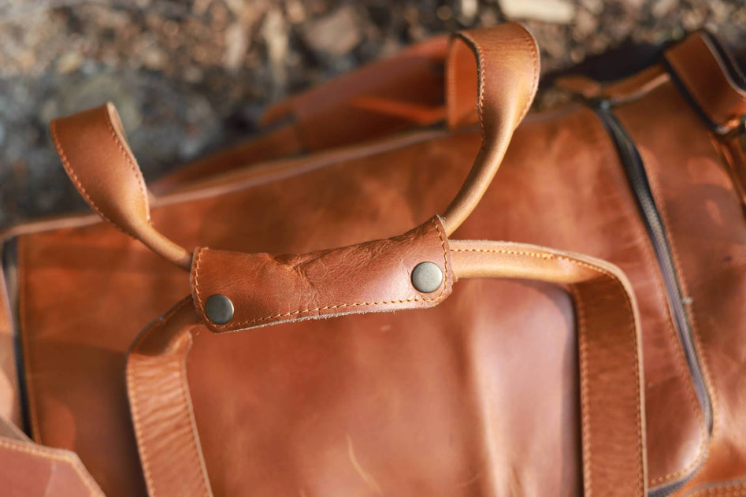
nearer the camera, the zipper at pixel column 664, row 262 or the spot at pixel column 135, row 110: zipper at pixel column 664, row 262
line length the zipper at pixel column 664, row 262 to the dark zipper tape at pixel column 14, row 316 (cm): 38.7
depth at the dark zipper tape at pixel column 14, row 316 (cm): 54.1
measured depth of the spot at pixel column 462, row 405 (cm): 51.6
